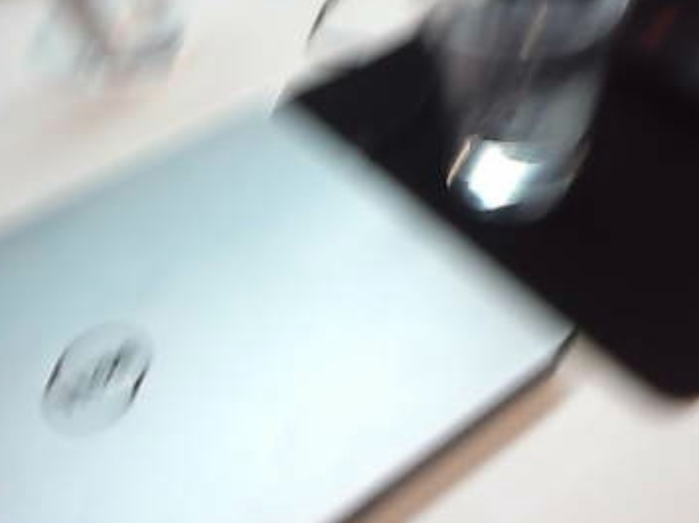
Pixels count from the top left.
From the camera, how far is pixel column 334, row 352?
approximately 38.5 cm
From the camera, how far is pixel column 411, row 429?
approximately 35.8 cm
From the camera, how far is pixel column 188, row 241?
approximately 43.5 cm
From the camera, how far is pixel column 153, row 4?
approximately 52.8 cm
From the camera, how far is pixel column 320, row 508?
approximately 34.0 cm
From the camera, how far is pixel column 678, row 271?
approximately 41.3 cm
